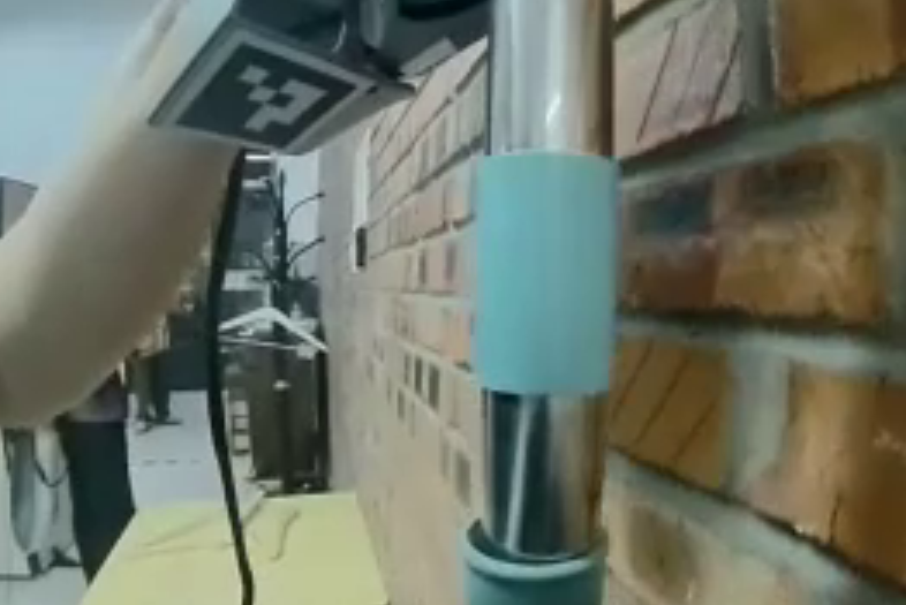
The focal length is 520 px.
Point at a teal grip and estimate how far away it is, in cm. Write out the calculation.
Location: (544, 212)
Endpoints: (546, 153), (546, 395)
Apparent size = 395 - 153 = 242 px
True size ~ 4.0 cm
Distance = focal length * true size / apparent size = 520 * 4.0 / 242 = 8.6 cm
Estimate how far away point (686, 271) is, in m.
0.179
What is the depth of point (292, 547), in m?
1.140
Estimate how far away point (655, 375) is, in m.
0.199
